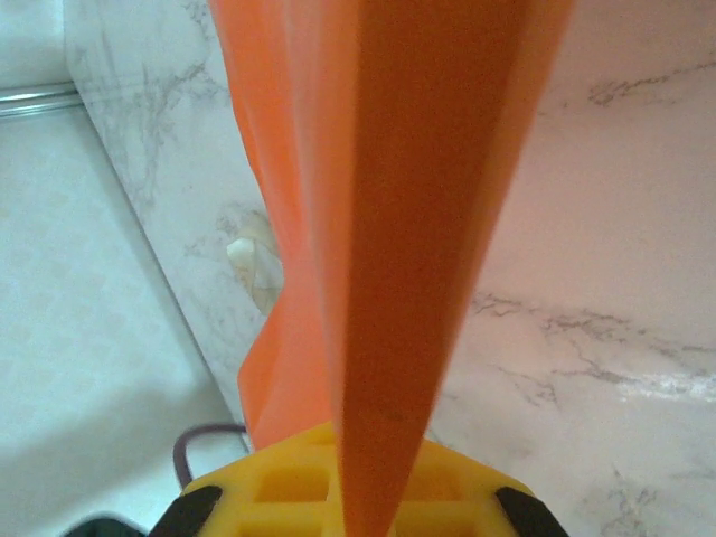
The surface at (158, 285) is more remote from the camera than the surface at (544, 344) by 0.526m.
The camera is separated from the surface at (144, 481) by 0.645m.
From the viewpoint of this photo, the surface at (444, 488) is 0.069m away.
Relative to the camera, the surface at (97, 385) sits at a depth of 0.635m.
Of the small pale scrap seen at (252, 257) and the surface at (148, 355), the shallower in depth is the small pale scrap seen at (252, 257).
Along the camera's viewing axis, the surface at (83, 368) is 0.630m out.
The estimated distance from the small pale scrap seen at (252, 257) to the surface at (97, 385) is 0.433m.
